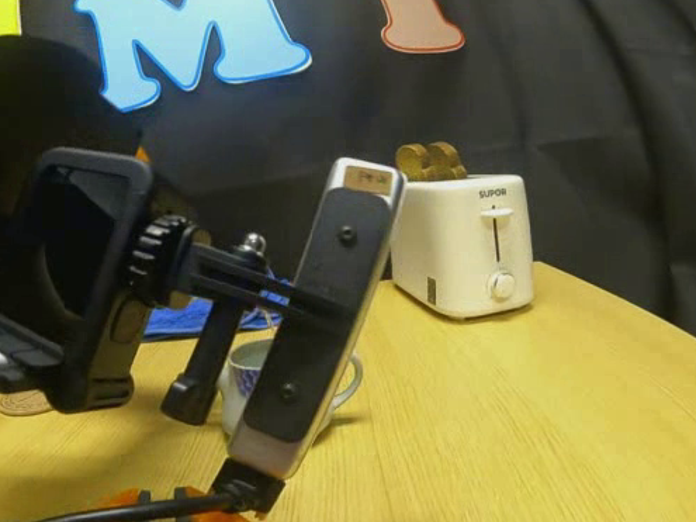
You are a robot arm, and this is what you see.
Tell me the distance between the camera and the surface at column 131, row 429. Roughly is fine. Write numbers in words.

Twenty-nine centimetres

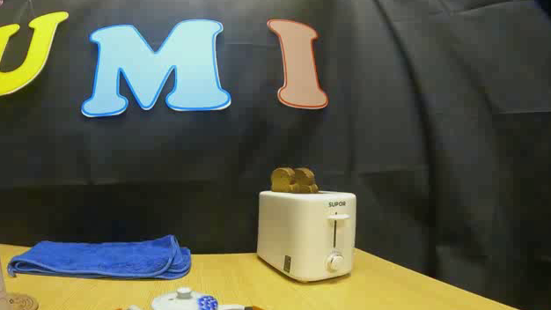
Tell me the distance between the camera and the surface at column 77, row 114. Roughly is fine. Write numbers in words.

Fifty-one centimetres

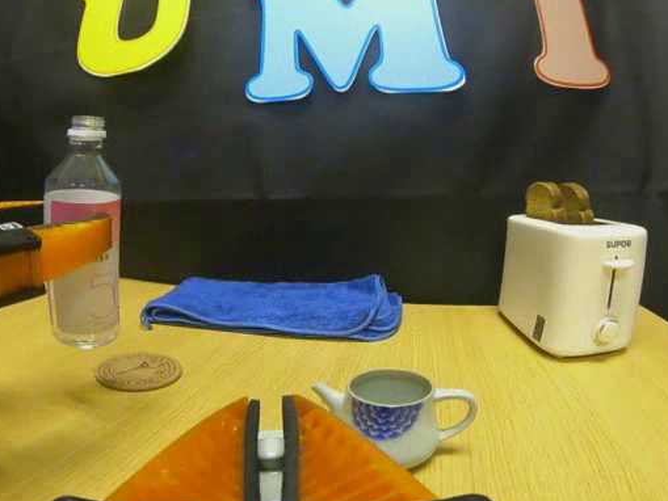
Tell me the distance between the camera and the surface at column 423, row 369. Roughly is fine. Write numbers in words.

Forty-two centimetres

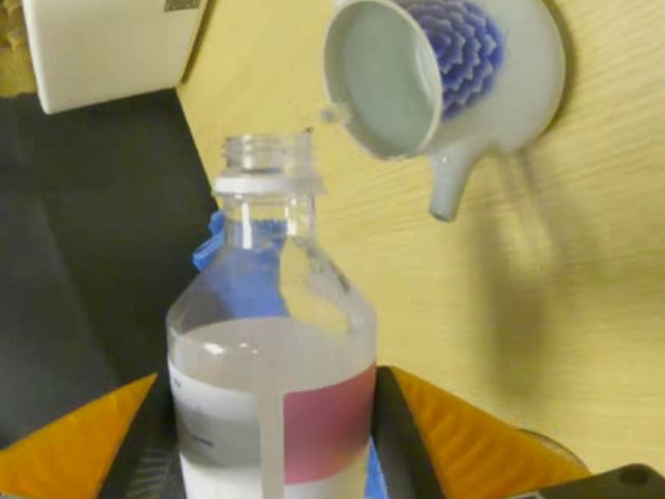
Tell me the distance between the camera and the surface at column 302, row 348. Roughly is fine. Write numbers in words.

Twelve centimetres

